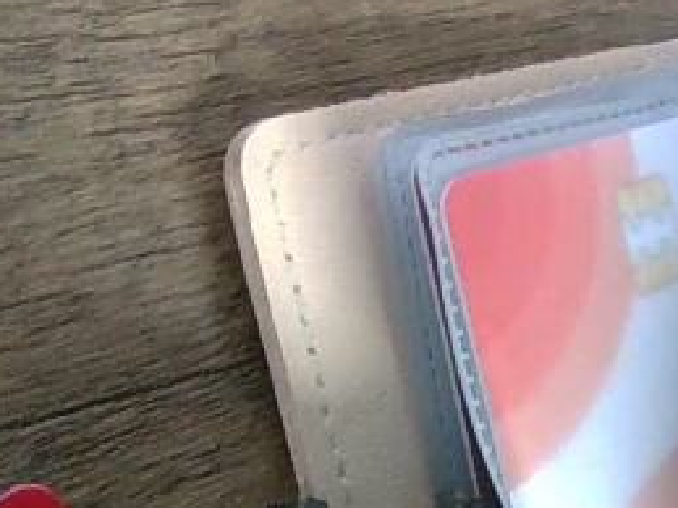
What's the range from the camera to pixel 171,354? 9.5 centimetres
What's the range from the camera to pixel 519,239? 10.0 centimetres
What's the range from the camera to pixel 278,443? 10.0 centimetres
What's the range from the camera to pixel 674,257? 10.9 centimetres
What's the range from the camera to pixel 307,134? 10.0 centimetres
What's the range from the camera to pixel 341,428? 9.9 centimetres
